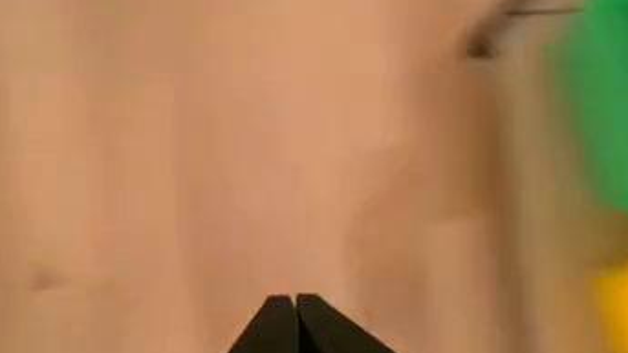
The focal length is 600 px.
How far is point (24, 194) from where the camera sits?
1.079 ft

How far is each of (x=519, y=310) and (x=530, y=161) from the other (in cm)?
8.6

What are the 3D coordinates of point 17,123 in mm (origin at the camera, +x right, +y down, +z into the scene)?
(-176, -32, 333)

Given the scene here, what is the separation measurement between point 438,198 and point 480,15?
11.2 centimetres

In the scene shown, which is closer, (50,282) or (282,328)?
(282,328)

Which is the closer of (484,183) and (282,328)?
(282,328)

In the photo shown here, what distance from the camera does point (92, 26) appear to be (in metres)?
0.346

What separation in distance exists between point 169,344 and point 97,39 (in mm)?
186

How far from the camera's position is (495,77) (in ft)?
1.215

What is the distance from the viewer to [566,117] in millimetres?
368

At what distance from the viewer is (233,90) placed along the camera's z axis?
352mm

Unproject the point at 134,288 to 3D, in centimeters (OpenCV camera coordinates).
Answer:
(-10.5, 6.5, 33.0)

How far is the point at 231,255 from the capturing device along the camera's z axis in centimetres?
34.0

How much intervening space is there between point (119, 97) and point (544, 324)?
0.918ft

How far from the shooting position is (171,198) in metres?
0.339

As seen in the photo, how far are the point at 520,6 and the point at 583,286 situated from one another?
0.548 feet

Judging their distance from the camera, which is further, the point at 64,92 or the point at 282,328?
the point at 64,92

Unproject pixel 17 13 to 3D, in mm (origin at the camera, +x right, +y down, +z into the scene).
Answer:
(-178, -99, 341)

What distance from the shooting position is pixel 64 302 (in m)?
0.324

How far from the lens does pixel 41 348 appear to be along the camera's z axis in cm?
31.9

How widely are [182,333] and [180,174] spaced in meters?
0.093
